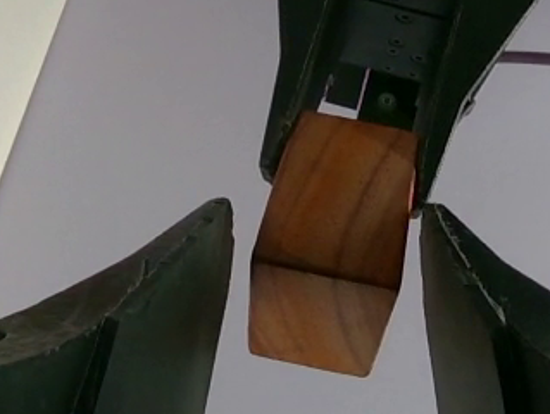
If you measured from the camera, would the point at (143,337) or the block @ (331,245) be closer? The point at (143,337)
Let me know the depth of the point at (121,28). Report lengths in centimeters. 76.1 centimeters
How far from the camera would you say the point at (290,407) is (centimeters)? 70.1 centimeters
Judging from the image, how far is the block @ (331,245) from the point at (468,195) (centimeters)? 61.8 centimeters
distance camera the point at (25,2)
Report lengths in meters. 0.645 meters
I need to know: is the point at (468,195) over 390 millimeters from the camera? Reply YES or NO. YES
